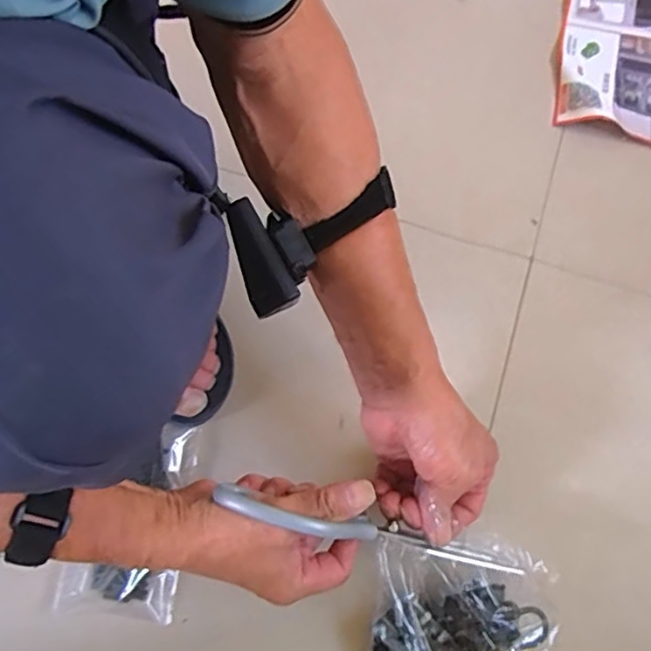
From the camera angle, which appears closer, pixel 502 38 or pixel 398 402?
pixel 398 402

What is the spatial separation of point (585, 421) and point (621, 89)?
0.357 meters

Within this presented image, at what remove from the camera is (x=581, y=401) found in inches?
20.59

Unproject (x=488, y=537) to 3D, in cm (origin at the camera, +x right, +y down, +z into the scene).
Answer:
(11.0, 14.2, 41.9)

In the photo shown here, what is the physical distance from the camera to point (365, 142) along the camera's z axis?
14.91 inches

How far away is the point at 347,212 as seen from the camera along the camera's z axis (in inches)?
14.84

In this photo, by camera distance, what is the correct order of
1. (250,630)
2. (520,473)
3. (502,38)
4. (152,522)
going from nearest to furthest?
(152,522) → (250,630) → (520,473) → (502,38)

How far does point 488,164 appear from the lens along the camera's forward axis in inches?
24.26

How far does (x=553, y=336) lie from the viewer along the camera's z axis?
544 mm

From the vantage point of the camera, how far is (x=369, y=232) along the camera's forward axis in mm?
379

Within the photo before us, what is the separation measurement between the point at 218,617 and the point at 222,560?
11.5cm

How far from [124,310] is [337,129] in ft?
0.790

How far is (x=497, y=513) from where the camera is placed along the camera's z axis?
492mm

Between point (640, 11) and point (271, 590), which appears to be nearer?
point (271, 590)

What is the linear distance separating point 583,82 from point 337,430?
0.435m

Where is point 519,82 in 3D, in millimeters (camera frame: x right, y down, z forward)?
(203, -254, 655)

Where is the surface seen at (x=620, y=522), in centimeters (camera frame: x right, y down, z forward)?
(22.9, 15.2, 48.4)

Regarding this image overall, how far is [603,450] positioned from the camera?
0.507 m

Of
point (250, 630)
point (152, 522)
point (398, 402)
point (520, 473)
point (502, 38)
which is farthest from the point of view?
point (502, 38)

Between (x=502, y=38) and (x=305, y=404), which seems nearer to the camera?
(x=305, y=404)

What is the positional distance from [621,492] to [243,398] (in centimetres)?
31.0

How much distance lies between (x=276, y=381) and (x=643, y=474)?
11.95 inches

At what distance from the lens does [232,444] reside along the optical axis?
1.649 ft
